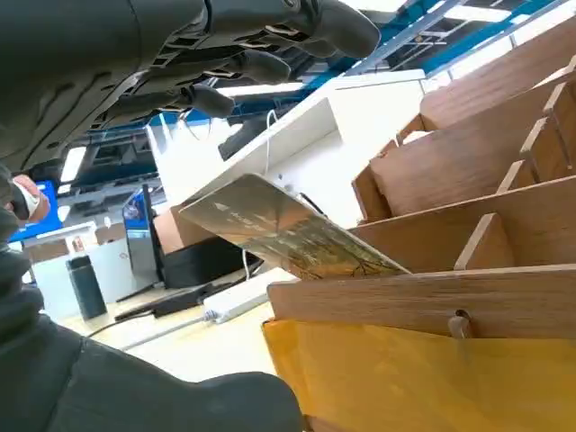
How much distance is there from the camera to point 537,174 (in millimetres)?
117

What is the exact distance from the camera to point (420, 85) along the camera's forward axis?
2.020ft

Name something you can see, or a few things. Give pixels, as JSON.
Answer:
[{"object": "wooden divider", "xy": [476, 296]}, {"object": "card", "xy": [286, 229]}]

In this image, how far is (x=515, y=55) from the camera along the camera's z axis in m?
0.20

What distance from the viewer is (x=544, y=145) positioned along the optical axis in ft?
0.41

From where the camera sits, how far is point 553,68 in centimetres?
19.2
